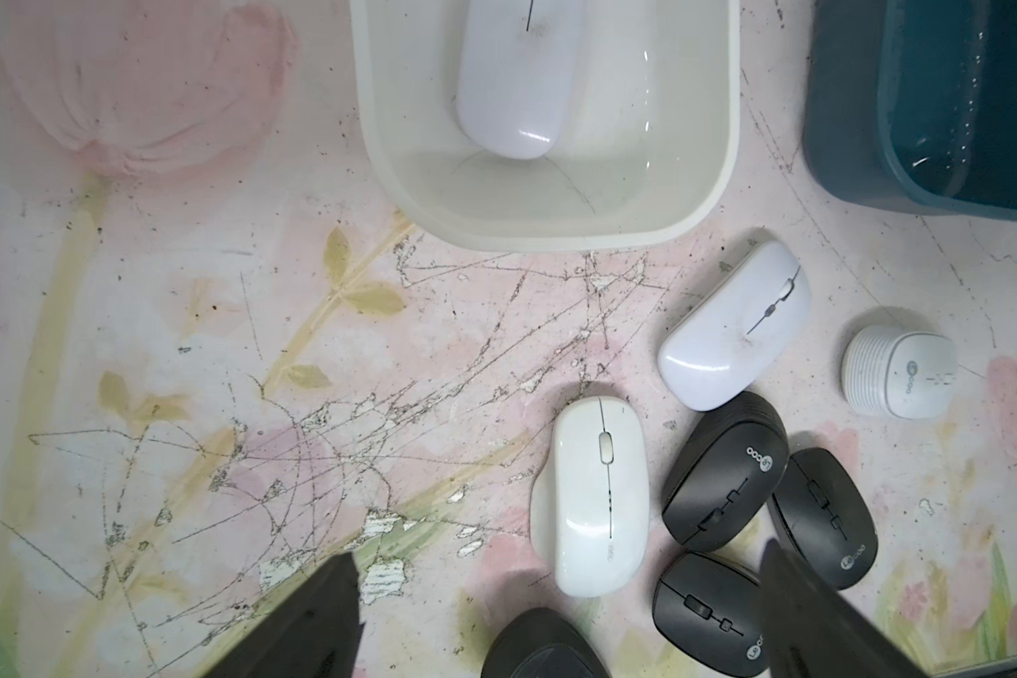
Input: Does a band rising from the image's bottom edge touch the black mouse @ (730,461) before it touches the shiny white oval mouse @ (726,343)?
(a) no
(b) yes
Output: (b) yes
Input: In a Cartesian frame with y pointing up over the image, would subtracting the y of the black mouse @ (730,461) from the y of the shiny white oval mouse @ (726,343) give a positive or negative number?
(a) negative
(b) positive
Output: (b) positive
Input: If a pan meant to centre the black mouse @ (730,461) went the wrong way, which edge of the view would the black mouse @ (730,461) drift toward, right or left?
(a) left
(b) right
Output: (b) right
